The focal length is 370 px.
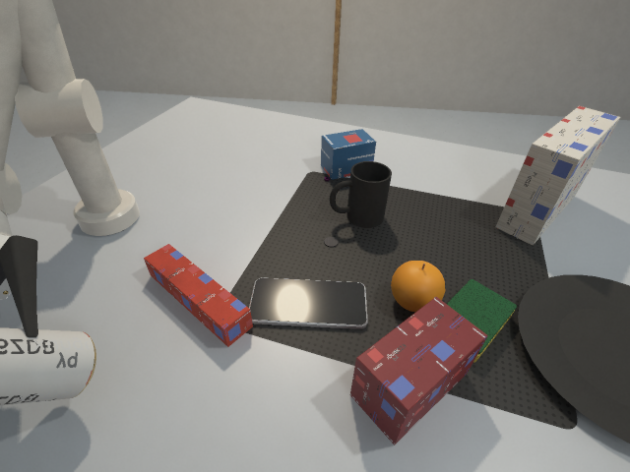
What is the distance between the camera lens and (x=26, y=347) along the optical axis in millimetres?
327

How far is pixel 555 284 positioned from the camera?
53.4 centimetres

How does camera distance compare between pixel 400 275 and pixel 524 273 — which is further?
pixel 524 273

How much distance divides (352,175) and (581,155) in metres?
0.321

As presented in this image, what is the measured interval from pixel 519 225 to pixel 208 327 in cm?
51.4

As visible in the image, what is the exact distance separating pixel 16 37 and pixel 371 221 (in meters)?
0.541

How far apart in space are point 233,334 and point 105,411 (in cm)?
15.5

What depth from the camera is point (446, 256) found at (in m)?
0.595

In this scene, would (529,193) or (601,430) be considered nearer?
(601,430)

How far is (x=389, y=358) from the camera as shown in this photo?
368 millimetres

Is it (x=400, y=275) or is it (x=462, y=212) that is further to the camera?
(x=462, y=212)

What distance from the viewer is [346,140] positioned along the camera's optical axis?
0.740 meters

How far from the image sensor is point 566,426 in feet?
1.312

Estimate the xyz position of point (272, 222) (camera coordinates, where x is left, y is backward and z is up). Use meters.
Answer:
(0.075, -0.652, 0.023)

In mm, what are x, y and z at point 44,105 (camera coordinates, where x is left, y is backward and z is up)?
(352, -485, 170)

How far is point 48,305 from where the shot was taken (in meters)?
0.510

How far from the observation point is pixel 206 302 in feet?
1.540
